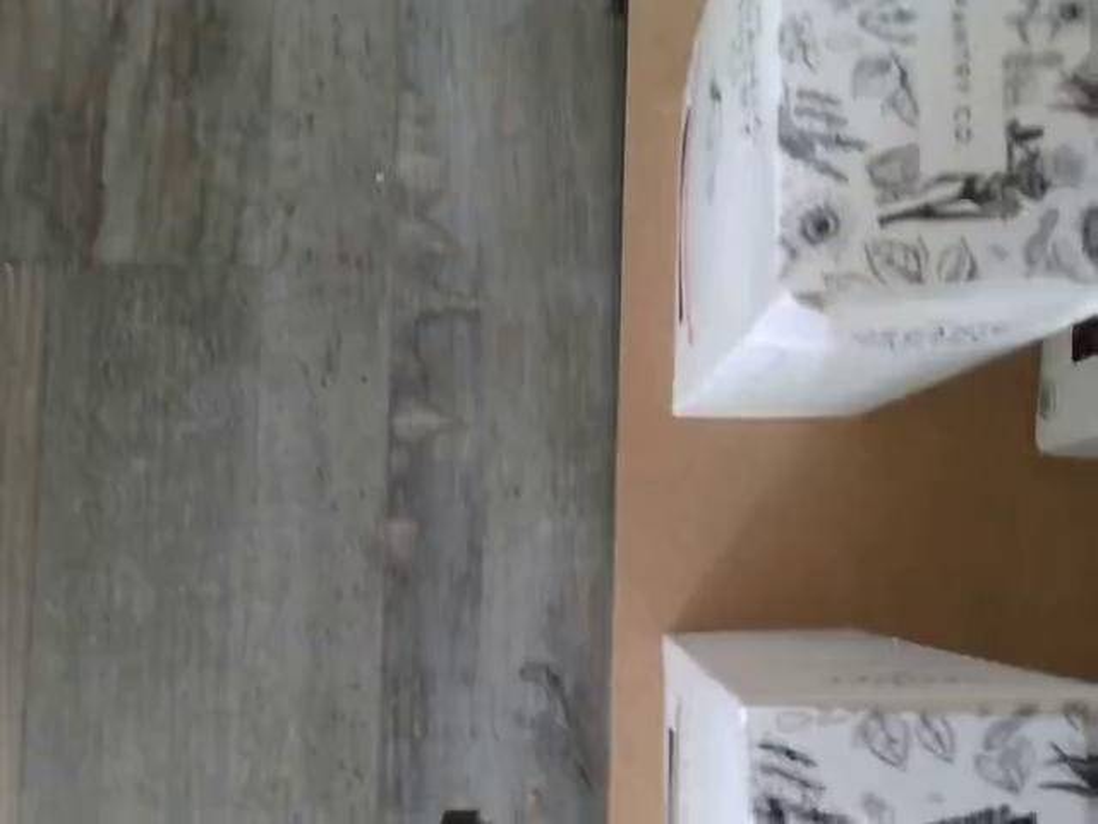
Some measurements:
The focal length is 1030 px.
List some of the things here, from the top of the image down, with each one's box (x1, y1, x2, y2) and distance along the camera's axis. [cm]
- white floral box: [674, 0, 1098, 417], 18.3 cm
- brown cardboard sheet: [611, 0, 1098, 824], 36.0 cm
- white floral box: [664, 632, 1098, 824], 17.3 cm

